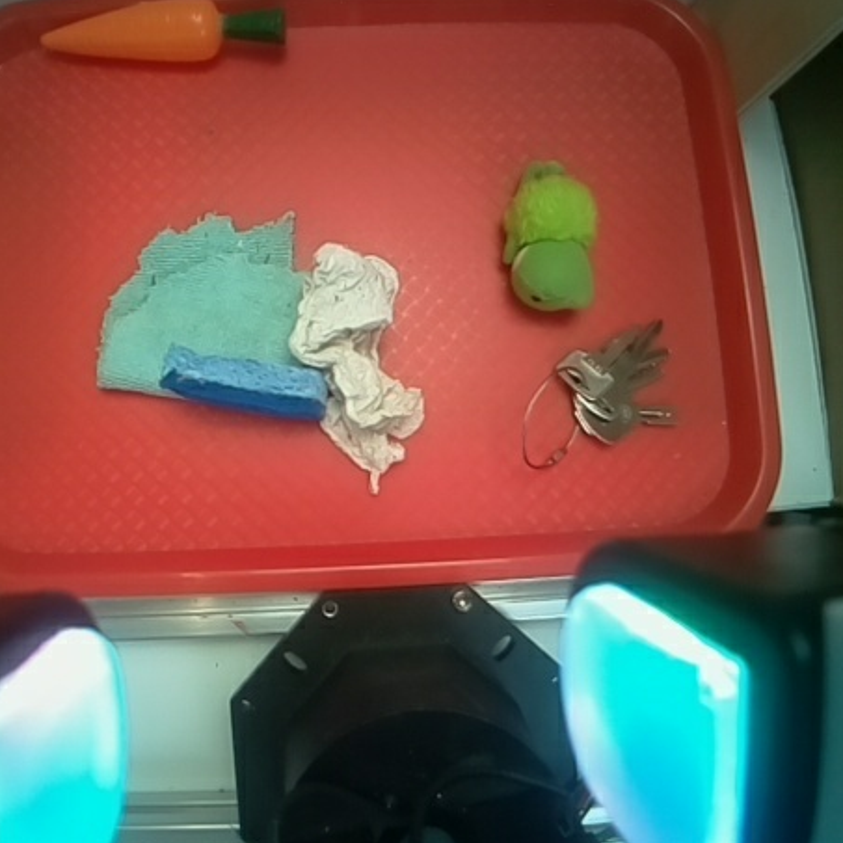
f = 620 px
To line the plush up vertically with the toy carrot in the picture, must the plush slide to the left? yes
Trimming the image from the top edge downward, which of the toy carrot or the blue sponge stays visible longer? the blue sponge
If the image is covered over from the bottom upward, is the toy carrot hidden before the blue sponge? no
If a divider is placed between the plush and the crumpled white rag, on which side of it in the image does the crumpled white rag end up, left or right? left
